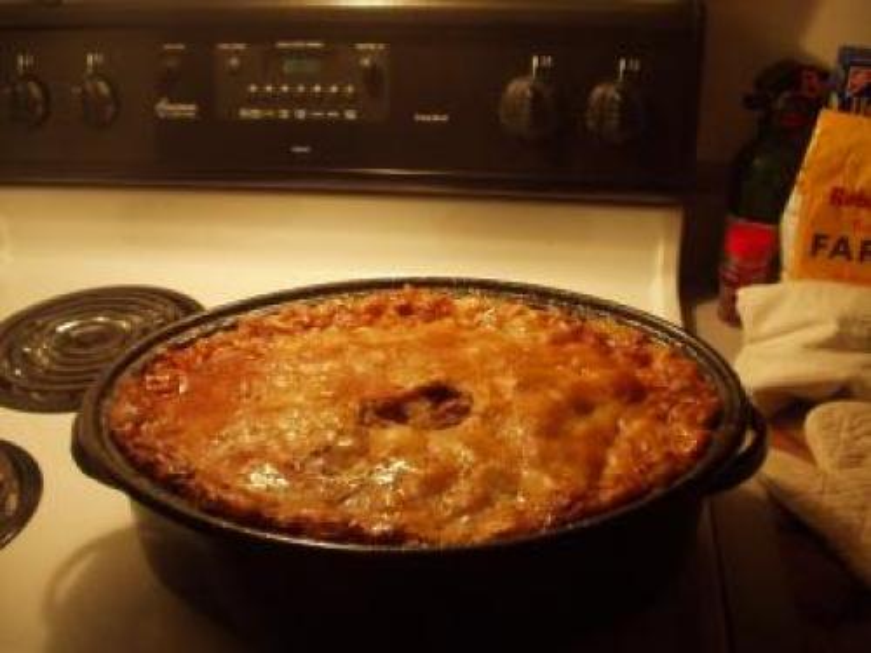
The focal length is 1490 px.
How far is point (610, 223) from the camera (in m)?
1.334
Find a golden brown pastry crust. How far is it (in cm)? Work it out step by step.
Pixel: (417, 415)
Endpoints: (108, 420), (715, 415)
Apparent size = sqrt((715 - 108)**2 + (420 - 415)**2) = 607 px
True size ~ 41.4 cm
Distance from the camera = focal length * true size / apparent size = 1490 * 41.4 / 607 = 101.6 cm
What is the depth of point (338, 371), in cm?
106.6
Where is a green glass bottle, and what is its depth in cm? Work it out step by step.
Pixel: (765, 176)
Endpoints: (727, 319), (796, 65)
Apparent size = sqrt((796 - 727)**2 + (319 - 65)**2) = 263 px
True size ~ 23.5 cm
Distance from the camera = focal length * true size / apparent size = 1490 * 23.5 / 263 = 133.1 cm
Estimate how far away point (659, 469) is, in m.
0.968
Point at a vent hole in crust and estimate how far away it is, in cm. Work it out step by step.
Pixel: (418, 408)
Endpoints: (361, 411), (471, 403)
Apparent size = sqrt((471 - 361)**2 + (411 - 403)**2) = 110 px
True size ~ 7.6 cm
Distance from the camera = focal length * true size / apparent size = 1490 * 7.6 / 110 = 102.9 cm
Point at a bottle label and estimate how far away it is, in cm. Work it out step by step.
Pixel: (744, 260)
Endpoints: (725, 319), (758, 222)
Apparent size = sqrt((758 - 725)**2 + (319 - 222)**2) = 102 px
True size ~ 9.1 cm
Distance from the camera = focal length * true size / apparent size = 1490 * 9.1 / 102 = 132.9 cm
